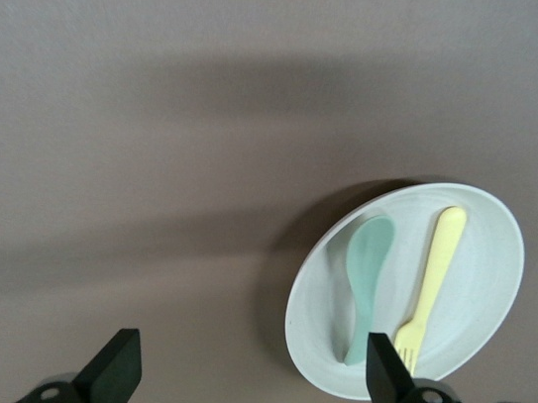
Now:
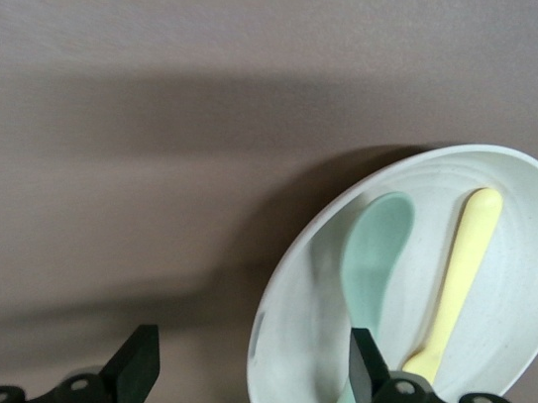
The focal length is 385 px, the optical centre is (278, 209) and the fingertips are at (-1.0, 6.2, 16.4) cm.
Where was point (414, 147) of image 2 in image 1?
[399, 179]
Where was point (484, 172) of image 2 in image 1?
[451, 197]
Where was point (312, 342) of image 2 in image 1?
[329, 310]
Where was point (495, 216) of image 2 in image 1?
[462, 226]
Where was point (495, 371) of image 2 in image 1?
[469, 338]
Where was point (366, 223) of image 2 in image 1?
[362, 234]
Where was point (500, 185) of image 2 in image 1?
[465, 205]
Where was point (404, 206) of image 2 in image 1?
[389, 224]
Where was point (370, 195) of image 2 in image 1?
[367, 214]
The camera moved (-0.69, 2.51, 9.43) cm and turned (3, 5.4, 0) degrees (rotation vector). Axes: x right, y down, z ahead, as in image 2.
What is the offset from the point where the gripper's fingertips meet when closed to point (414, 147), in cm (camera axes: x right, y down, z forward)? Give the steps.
In image 1: (399, 179)
Lens distortion: small
Corrected for the turn = (399, 179) rotated by (-3, -5.4, 0) degrees = (360, 200)
Shift in x = 360 − 414 = -54 px
Pixels from centre = 360 − 278 = 82 px
Depth = (focal length × move right − pixels from centre × move ahead) ÷ shift = (385 × (-0.69) − 82 × 9.43) ÷ (-54) = (-265.65 − 773.26) ÷ (-54) = -1038.91 ÷ (-54) = 19.2 cm
Right of the camera = (x − centre x) × depth ÷ focal length = (414 − 278) × 19.2 ÷ 385 = 6.8 cm
Down from the camera = (y − centre y) × depth ÷ focal length = (147 − 209) × 19.2 ÷ 385 = -3.1 cm
Offset = (right, down, depth) − fingertips = (6.8, -3.1, 19.2) − (-1.0, 6.2, 16.4) = (7.8, -9.3, 2.8) cm
Between the fingers? no
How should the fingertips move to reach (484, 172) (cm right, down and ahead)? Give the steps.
In image 1: (451, 197)
Lens distortion: small
Corrected for the turn = (451, 197) rotated by (-3, -5.4, 0) degrees = (409, 217)
Shift in x = 409 − 484 = -75 px
Pixels from centre = 409 − 278 = 131 px
Depth = (focal length × move right − pixels from centre × move ahead) ÷ shift = (385 × (-0.69) − 131 × 9.43) ÷ (-75) = (-265.65 − 1235.33) ÷ (-75) = -1500.98 ÷ (-75) = 20.0 cm
Right of the camera = (x − centre x) × depth ÷ focal length = (484 − 278) × 20.0 ÷ 385 = 10.7 cm
Down from the camera = (y − centre y) × depth ÷ focal length = (172 − 209) × 20.0 ÷ 385 = -1.9 cm
Offset = (right, down, depth) − fingertips = (10.7, -1.9, 20.0) − (-1.0, 6.2, 16.4) = (11.7, -8.1, 3.6) cm
Between the fingers? no
